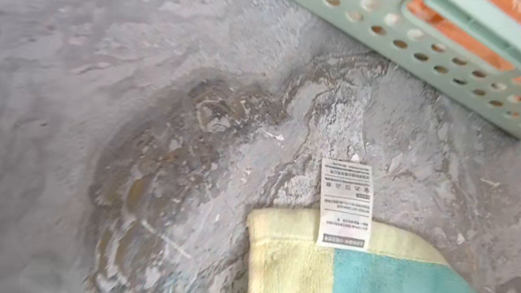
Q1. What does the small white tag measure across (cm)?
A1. 3.1 cm

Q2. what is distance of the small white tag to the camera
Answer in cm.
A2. 20.8 cm

